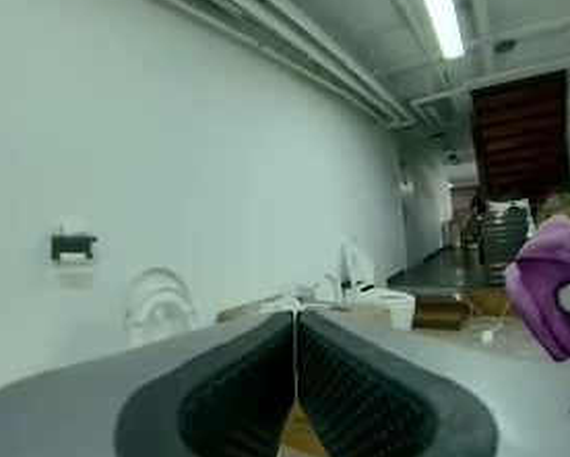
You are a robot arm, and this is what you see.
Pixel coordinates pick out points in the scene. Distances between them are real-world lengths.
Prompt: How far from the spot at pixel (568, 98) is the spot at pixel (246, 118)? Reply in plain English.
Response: Estimated: 4.29m.

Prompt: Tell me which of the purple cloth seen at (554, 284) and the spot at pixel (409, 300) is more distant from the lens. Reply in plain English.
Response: It would be the spot at pixel (409, 300).

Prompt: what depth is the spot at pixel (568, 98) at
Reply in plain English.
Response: About 3.06m.

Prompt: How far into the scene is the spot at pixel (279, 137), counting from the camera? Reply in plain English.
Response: Around 2.42m.

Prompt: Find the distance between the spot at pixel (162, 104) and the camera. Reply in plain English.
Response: 1.58m.

